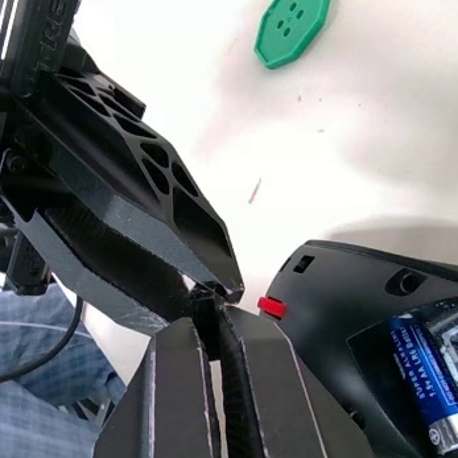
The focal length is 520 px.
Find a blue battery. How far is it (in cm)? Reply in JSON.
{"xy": [429, 388], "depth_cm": 14.1}
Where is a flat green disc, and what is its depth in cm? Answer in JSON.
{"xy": [293, 21], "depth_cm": 25.5}
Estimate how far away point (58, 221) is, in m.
0.12
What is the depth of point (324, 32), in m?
0.24
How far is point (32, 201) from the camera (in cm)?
13.1
